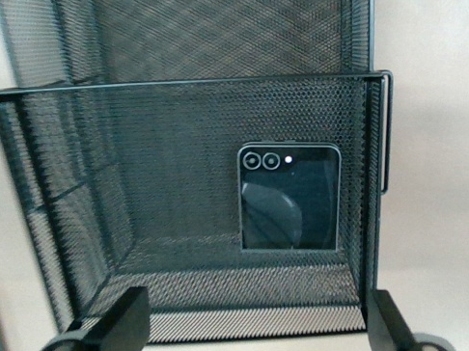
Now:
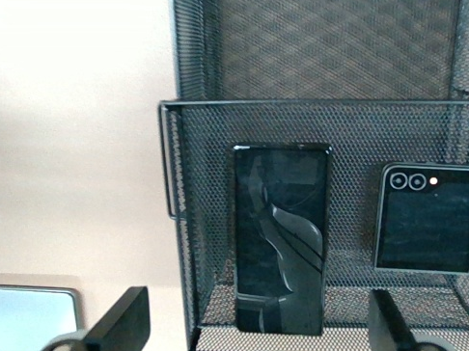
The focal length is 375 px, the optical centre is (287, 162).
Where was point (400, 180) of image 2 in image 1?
[254, 160]
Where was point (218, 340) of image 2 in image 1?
hidden
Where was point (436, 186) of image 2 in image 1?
[291, 165]
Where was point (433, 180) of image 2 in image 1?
[288, 159]
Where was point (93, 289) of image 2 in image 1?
[3, 288]
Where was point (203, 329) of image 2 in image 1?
[82, 321]
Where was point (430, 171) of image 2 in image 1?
[284, 149]
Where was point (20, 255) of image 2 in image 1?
out of view
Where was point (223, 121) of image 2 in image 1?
[80, 109]
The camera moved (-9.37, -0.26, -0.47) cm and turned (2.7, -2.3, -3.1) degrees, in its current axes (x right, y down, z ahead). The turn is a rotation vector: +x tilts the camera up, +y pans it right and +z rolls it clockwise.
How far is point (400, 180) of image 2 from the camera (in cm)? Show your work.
Same point in image 1: (254, 160)
Lens distortion: small
Without the rotation = (254, 160) rotated by (-2.7, 2.3, 3.1) degrees = (269, 176)
Parallax in x = 269 − 400 = -131 px
Pixels from centre = 269 − 287 = -18 px
Depth = (focal length × move right − pixels from centre × move ahead) ÷ parallax = (375 × (-9.37) − (-18) × (-0.47)) ÷ (-131) = (-3513.75 − 8.46) ÷ (-131) = -3522.21 ÷ (-131) = 26.9 cm
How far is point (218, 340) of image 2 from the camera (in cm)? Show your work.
Same point in image 1: hidden, so can't triangulate
Depth by eye ≈ 29.8 cm
